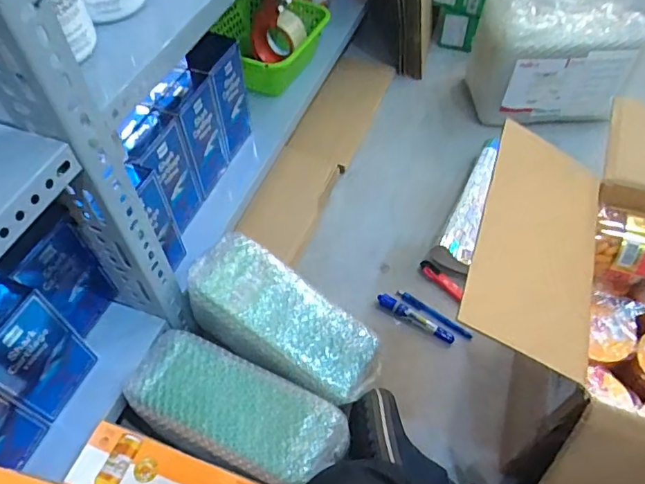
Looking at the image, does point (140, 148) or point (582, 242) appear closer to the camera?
point (582, 242)

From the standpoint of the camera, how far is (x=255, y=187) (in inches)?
33.78

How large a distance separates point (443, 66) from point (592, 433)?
3.127 ft

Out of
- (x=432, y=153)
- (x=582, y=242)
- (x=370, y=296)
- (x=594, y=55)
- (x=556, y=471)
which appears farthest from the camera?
(x=432, y=153)

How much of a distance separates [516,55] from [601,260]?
50.2cm

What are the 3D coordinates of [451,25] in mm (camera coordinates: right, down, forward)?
(317, -527, 1237)

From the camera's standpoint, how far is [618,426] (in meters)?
0.42

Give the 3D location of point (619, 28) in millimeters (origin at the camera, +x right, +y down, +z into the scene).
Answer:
(536, -382, 901)

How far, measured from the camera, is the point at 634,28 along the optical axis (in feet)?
2.94

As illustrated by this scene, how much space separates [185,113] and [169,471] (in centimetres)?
45.1

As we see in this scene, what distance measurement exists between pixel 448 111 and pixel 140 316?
798mm

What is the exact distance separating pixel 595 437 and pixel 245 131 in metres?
0.68

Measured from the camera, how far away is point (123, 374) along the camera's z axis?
0.61 metres

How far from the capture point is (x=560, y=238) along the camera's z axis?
52.1 cm

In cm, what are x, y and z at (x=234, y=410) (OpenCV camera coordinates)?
(-10.1, 19.4, 55.4)

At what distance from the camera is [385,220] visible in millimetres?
893

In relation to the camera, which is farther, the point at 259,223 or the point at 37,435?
the point at 259,223

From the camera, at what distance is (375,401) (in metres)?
0.59

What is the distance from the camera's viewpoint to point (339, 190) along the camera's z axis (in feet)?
3.11

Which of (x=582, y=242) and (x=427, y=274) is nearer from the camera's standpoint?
(x=582, y=242)

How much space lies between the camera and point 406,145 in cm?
112.9

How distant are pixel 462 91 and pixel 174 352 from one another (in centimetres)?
86.0

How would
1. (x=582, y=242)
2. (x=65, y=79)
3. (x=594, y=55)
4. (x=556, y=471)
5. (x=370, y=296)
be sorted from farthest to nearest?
(x=594, y=55), (x=370, y=296), (x=582, y=242), (x=556, y=471), (x=65, y=79)
